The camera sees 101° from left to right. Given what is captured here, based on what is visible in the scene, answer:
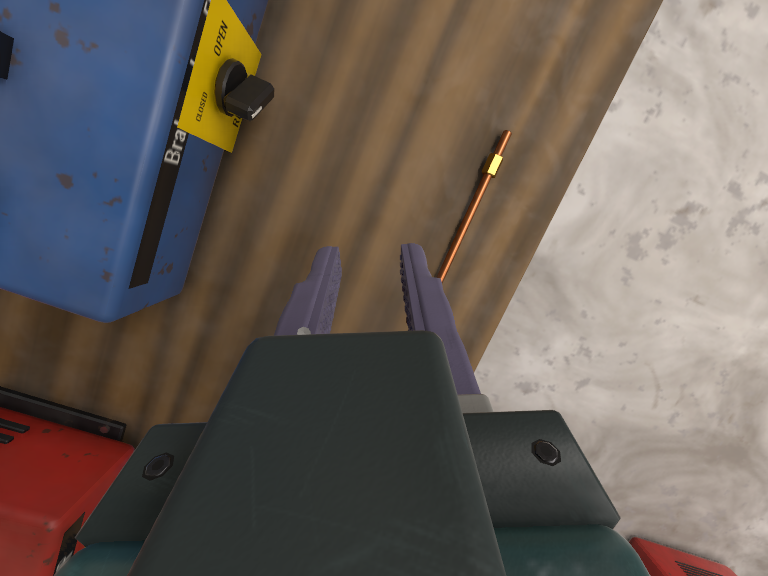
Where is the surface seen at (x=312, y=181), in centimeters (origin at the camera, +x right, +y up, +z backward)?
(-6.5, 9.7, -29.1)

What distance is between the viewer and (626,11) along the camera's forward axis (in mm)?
275

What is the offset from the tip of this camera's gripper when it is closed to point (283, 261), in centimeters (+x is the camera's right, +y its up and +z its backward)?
(-8.9, 1.0, -13.8)

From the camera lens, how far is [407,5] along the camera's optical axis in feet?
0.87

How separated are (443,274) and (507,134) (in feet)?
0.45

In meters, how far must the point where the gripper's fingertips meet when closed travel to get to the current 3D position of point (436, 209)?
0.16

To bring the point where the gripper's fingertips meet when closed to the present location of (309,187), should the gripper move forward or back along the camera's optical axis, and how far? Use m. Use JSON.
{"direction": "forward", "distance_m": 0.125}

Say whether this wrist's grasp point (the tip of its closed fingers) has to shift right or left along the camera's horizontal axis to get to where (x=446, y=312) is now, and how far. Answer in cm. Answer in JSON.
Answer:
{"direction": "right", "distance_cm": 2.8}

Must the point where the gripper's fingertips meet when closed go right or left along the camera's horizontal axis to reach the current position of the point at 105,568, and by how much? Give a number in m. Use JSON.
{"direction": "left", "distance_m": 0.030}

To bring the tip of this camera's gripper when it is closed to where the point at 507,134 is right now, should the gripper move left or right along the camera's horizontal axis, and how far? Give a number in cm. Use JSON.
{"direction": "right", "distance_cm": 11.6}

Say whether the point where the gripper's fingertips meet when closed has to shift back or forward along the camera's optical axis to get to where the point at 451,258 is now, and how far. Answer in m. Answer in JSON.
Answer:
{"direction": "forward", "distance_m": 0.138}

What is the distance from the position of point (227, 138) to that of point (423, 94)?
0.564 ft

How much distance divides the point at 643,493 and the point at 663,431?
1.101 ft

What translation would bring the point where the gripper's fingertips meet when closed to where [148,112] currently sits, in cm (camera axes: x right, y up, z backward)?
(-12.9, 8.6, -1.6)

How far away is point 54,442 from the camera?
0.30m

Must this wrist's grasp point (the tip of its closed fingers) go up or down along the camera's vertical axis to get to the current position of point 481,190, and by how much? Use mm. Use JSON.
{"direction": "up", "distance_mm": 74}

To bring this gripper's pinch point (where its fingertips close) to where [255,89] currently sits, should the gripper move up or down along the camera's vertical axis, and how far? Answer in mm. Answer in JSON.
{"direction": "up", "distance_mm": 130}

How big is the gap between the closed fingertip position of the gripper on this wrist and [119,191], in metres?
0.16

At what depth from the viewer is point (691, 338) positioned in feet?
4.41

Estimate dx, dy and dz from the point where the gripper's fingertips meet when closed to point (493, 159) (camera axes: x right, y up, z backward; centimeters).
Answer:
(10.5, 10.0, -11.7)
